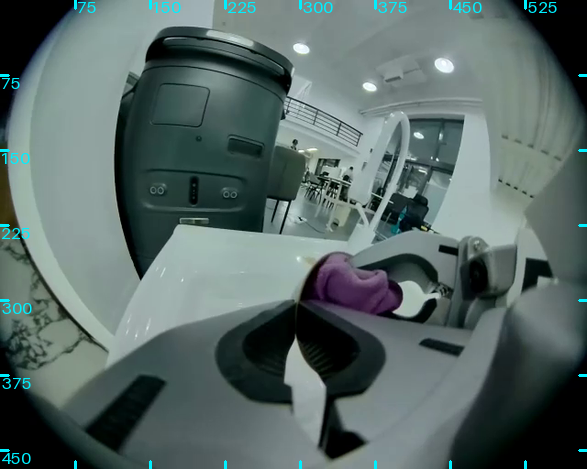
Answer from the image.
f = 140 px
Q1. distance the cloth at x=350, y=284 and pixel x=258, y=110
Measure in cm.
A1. 51.3 cm

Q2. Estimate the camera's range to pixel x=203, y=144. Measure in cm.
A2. 30.7 cm

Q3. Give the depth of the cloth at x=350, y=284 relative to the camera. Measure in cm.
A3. 9.1 cm

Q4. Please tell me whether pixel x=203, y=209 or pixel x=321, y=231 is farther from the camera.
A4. Pixel x=321, y=231

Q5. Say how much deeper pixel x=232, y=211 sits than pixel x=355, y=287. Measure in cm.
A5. 36.9 cm

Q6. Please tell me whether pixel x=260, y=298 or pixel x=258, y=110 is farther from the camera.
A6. Pixel x=258, y=110

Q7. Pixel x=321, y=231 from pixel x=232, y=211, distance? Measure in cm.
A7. 152.4 cm

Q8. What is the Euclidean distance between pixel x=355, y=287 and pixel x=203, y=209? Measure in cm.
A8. 47.0 cm

